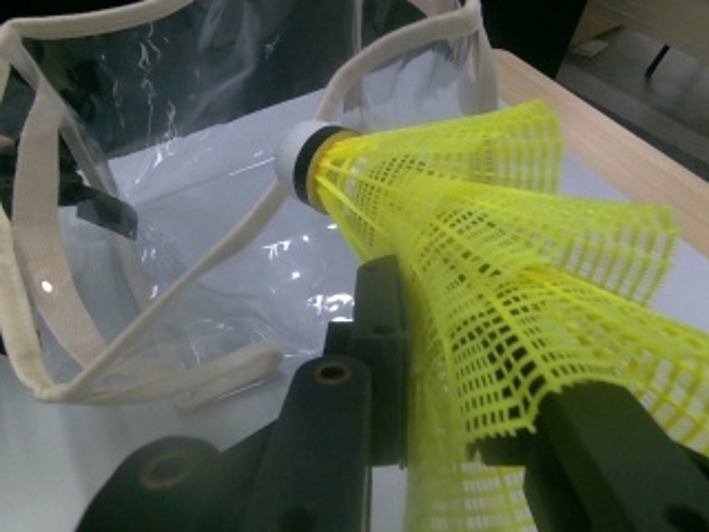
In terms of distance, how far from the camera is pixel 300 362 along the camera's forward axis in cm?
32.0

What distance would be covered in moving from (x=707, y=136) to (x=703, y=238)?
4.720ft

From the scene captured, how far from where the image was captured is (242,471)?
0.062 m

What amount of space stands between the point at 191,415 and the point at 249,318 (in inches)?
2.88

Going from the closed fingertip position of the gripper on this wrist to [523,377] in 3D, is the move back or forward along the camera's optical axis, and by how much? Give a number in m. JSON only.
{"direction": "back", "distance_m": 0.044}

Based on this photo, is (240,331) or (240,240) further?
(240,331)

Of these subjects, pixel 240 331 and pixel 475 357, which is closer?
pixel 475 357

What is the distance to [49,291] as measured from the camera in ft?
0.789

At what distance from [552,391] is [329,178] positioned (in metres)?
0.092

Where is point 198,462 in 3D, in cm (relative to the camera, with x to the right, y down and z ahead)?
(-1.8, 2.3, 5.8)

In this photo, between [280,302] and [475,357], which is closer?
[475,357]

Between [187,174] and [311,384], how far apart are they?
0.415 metres

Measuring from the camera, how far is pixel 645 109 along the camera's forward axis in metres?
1.590

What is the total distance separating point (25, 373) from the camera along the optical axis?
186mm

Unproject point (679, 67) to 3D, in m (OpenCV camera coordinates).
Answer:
(1.215, -0.744, 1.720)

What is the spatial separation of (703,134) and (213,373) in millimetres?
1800

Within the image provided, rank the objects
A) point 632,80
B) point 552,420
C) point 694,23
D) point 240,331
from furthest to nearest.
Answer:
point 632,80 > point 694,23 > point 240,331 > point 552,420

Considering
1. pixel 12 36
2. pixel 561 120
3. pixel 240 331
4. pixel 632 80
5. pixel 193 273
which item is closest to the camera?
pixel 193 273

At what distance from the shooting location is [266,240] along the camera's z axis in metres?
0.387

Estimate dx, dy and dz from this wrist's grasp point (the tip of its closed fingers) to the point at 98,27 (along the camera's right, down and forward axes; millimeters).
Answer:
(-138, -121, 125)

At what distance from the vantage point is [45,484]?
0.936ft

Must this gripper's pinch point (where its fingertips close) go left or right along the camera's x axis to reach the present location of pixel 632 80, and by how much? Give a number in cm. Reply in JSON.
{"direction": "right", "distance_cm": 100.4}

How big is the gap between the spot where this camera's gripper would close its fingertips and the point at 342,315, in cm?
23.1

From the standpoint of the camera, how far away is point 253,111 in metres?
0.496

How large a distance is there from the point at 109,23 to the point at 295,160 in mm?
161

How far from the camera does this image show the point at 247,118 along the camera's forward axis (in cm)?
49.0

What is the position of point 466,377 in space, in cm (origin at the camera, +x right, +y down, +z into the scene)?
(1.8, 1.8, 7.6)
